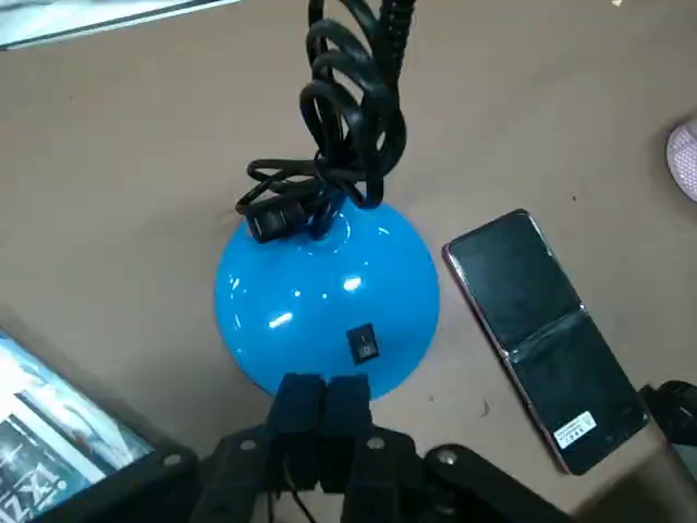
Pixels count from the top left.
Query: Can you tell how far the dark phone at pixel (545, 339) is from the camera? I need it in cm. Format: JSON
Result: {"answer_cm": 28.1}
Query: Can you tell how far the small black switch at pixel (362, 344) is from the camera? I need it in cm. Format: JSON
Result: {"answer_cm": 22.8}
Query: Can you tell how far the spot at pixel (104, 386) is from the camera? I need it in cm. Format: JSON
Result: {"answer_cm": 23.0}
